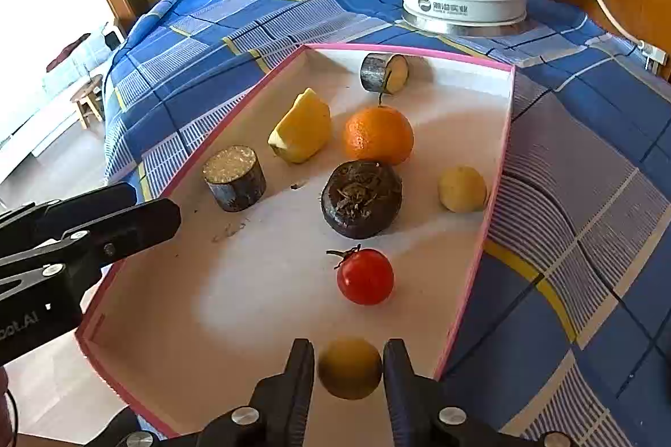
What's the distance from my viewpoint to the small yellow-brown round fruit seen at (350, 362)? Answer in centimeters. ~11.3 cm
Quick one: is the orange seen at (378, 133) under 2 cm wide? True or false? false
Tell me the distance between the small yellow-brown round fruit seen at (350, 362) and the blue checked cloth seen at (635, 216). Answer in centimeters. ~20.6 cm
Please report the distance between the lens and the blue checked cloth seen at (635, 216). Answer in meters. ~0.172 m
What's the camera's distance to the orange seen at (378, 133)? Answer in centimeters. ~18.5 cm
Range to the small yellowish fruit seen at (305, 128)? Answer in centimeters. ~21.3 cm
